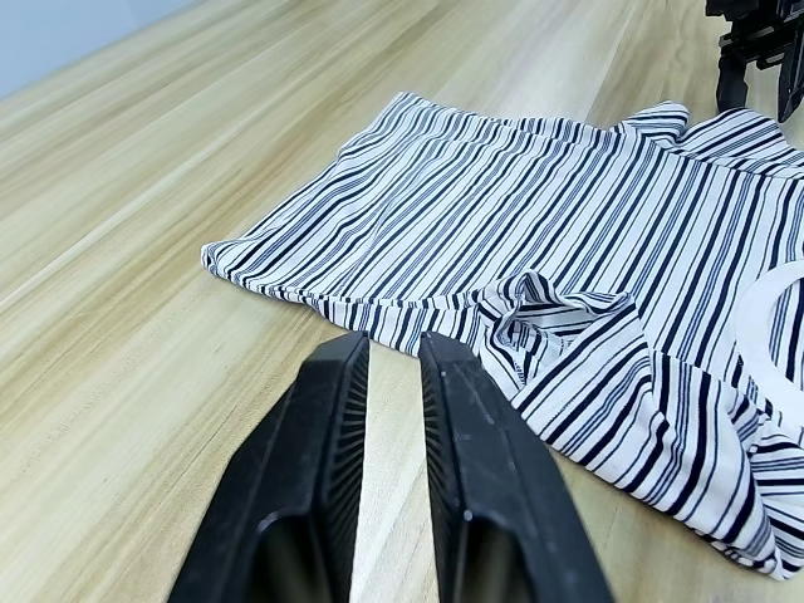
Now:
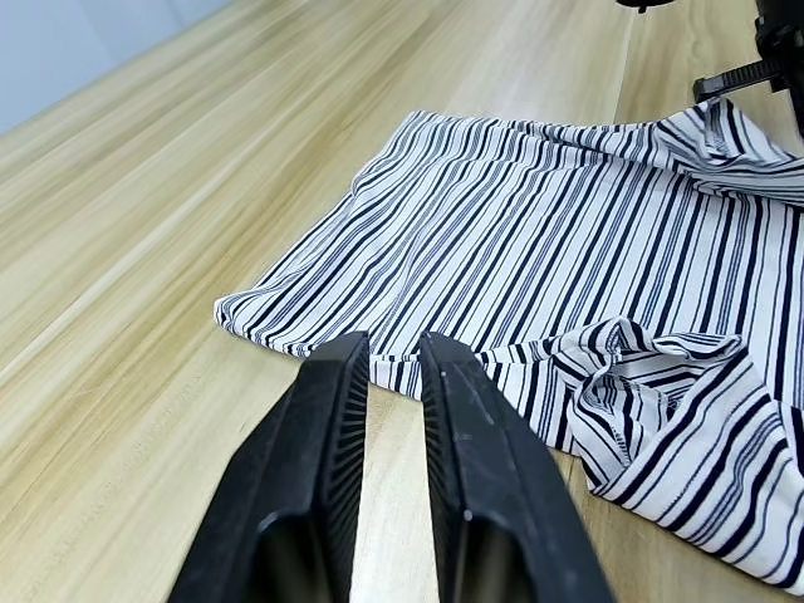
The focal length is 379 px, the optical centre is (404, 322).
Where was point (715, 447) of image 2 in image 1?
[593, 380]
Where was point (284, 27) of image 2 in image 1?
[300, 3]
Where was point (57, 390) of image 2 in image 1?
[61, 310]
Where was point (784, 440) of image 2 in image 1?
[648, 376]
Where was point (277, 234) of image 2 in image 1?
[267, 193]
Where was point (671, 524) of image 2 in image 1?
[548, 438]
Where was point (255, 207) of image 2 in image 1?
[251, 169]
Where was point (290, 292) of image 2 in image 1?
[269, 241]
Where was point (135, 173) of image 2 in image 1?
[145, 131]
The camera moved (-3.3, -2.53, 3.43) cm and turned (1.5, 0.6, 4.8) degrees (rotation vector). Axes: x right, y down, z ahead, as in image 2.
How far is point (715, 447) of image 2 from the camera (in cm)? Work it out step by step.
Match in image 1: (593, 380)
Lens distortion: small
With the camera's turn undone = (593, 380) rotated by (-1.5, -0.6, -4.8) degrees = (593, 374)
Disparity in x = 593 - 715 = -122 px
Pixels from centre = 593 - 404 = 189 px
Depth = (focal length * move right - pixels from centre * move ahead) / disparity = (379 * (-3.3) - 189 * 3.43) / (-122) = (-1250.7 - 648.27) / (-122) = -1898.97 / (-122) = 15.6 cm
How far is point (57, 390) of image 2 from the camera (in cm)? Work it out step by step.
Match in image 1: (61, 310)
Lens distortion: small
With the camera's turn undone = (61, 310) rotated by (-1.5, -0.6, -4.8) degrees = (54, 349)
Disparity in y = 349 - 390 = -41 px
Pixels from centre = 349 - 322 = 27 px
Depth = (focal length * move down - pixels from centre * move ahead) / disparity = (379 * (-2.53) - 27 * 3.43) / (-41) = (-958.87 - 92.61) / (-41) = -1051.48 / (-41) = 25.6 cm
